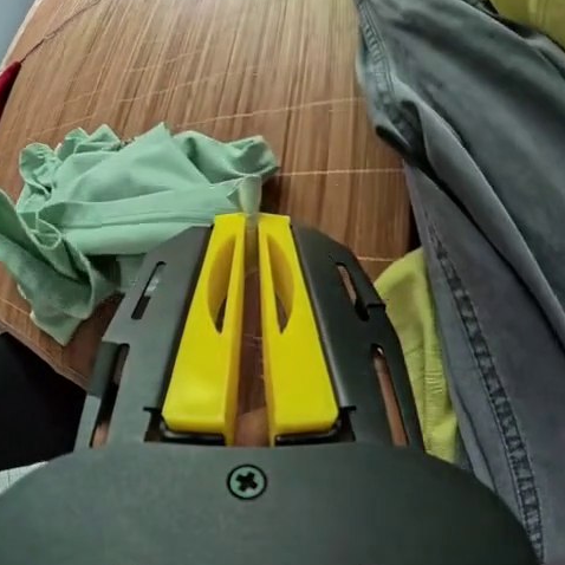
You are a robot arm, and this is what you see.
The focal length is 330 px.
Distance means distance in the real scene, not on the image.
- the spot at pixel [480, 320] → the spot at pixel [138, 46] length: 568 mm.
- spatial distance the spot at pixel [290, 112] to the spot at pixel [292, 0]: 170 mm.
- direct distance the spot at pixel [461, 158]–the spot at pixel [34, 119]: 808 mm.
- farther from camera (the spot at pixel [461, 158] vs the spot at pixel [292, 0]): The spot at pixel [292, 0].
